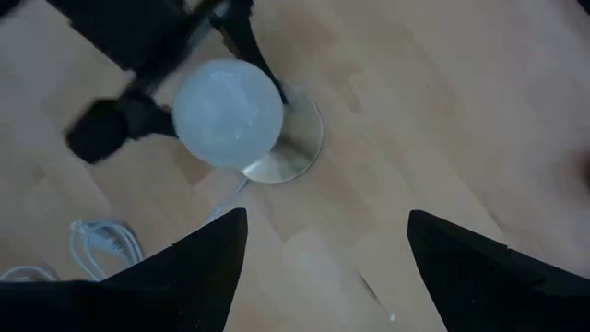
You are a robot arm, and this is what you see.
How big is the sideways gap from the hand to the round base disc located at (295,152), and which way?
Left by 1.3 cm
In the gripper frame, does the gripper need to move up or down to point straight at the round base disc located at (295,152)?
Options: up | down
down
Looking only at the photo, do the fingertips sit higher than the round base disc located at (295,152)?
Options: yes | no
no
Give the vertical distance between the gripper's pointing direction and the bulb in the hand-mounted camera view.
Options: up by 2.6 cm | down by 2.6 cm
up by 2.6 cm
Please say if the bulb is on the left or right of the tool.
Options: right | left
left
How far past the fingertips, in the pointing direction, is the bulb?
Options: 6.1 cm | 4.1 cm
6.1 cm
